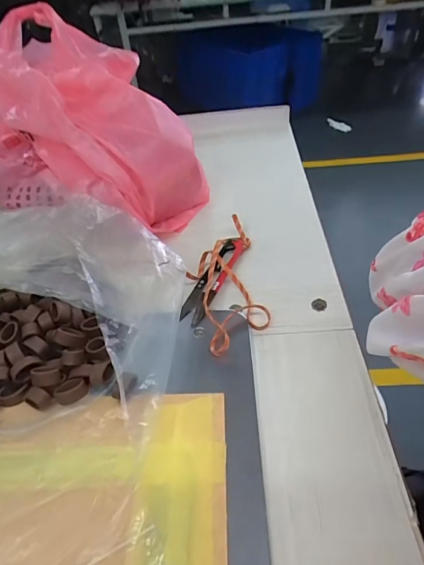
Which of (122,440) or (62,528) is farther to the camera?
(122,440)

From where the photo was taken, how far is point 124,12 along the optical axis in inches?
80.85

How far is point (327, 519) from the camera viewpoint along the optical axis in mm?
217

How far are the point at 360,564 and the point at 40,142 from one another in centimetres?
40.7

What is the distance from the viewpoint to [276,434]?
0.831 feet

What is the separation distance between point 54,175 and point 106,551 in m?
0.320

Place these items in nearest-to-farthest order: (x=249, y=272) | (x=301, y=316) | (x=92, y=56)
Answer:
1. (x=301, y=316)
2. (x=249, y=272)
3. (x=92, y=56)

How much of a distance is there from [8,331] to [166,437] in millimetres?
148

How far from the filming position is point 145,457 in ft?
0.792

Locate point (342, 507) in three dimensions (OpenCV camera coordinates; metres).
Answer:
(0.073, 0.125, 0.220)

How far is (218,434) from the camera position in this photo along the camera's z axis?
249 mm

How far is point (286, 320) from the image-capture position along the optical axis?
0.317 m

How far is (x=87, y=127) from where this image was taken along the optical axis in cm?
36.7

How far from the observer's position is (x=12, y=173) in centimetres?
40.5

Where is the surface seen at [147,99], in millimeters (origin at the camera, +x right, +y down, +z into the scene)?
(-61, -173, 374)

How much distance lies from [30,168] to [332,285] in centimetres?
31.7

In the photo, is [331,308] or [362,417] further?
[331,308]

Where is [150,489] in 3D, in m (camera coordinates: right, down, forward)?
(-0.035, 0.119, 0.227)

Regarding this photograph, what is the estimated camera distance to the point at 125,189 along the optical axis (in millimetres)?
362

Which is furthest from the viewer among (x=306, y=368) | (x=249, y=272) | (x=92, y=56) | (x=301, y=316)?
(x=92, y=56)

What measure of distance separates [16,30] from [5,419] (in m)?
0.411

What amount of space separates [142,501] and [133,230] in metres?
0.214

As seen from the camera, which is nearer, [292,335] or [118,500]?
[118,500]
